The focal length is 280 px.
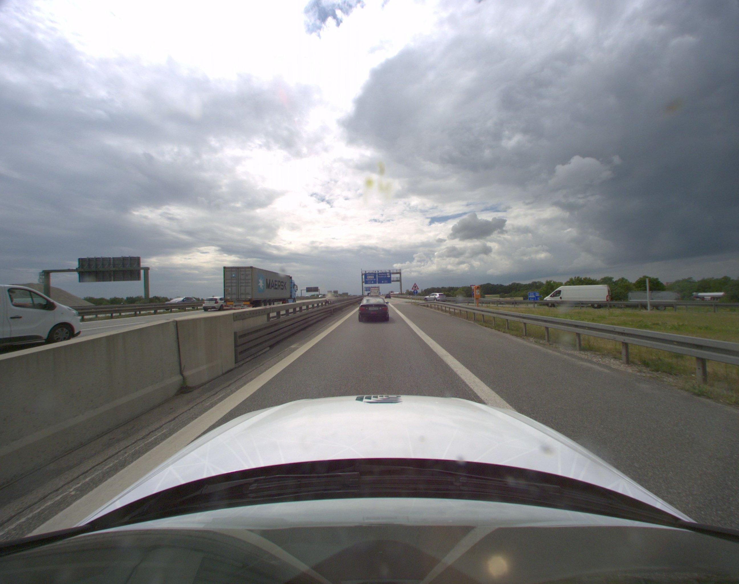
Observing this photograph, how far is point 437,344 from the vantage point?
803 centimetres

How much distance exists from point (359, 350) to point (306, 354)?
54.9 inches

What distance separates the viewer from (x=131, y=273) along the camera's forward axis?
47566mm

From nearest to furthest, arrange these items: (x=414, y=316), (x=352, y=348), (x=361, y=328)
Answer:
(x=352, y=348) < (x=361, y=328) < (x=414, y=316)

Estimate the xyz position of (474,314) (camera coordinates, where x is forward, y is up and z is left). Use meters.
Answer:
(17.37, -1.51, -6.27)

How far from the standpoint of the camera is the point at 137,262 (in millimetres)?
47678

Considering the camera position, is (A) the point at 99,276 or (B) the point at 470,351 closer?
(B) the point at 470,351

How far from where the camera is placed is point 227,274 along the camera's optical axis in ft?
73.5

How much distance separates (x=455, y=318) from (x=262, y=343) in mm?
11633

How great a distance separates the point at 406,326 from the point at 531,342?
5.57 metres

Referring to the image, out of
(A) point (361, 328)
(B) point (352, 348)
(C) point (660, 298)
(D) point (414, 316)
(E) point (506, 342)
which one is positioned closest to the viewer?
(B) point (352, 348)

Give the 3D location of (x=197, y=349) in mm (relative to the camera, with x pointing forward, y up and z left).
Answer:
(4802, -1008, 3071)

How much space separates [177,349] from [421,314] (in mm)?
16349

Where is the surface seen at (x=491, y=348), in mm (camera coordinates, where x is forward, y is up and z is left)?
(7354, -1515, -3113)

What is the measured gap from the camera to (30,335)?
26.6ft

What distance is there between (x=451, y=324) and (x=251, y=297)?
17.7m

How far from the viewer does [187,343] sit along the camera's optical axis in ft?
15.0

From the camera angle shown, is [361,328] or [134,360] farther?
[361,328]

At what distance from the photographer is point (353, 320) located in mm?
15905

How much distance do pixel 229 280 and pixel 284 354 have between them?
18.0 metres

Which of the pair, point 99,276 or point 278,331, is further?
point 99,276

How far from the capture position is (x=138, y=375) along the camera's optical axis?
3.63 metres

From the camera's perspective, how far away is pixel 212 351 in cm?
510
